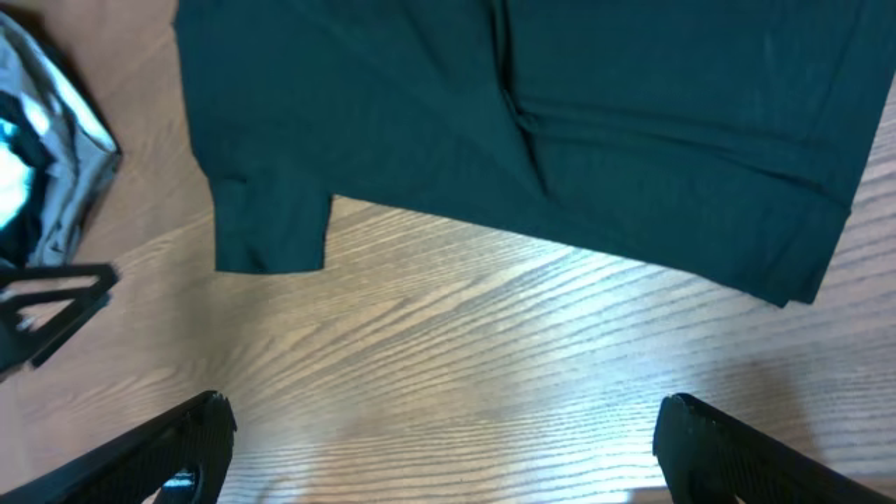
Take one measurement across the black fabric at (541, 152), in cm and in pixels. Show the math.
True size ≈ 59.3 cm
Edges: (193, 152), (868, 152)
Size in the image = 868 - 193 = 675 px
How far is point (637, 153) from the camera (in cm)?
31.6
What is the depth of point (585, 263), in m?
0.339
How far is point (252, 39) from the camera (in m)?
0.470
